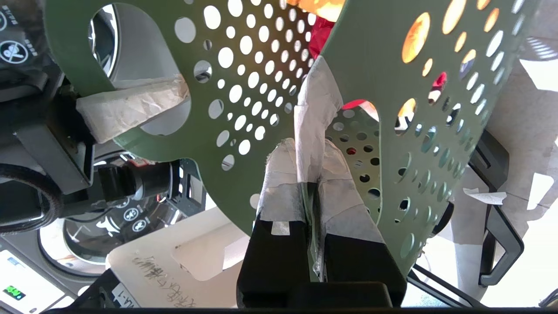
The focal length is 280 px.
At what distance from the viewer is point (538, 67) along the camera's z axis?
0.49m

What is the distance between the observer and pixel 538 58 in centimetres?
48.8

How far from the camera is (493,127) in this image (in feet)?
1.94

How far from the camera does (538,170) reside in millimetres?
578

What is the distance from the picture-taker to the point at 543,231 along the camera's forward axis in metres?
0.62

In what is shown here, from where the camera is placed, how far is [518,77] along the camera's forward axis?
0.52 metres

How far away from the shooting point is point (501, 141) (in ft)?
1.95

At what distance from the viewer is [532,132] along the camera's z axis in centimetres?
55.0

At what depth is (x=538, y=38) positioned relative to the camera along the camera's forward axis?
474 mm
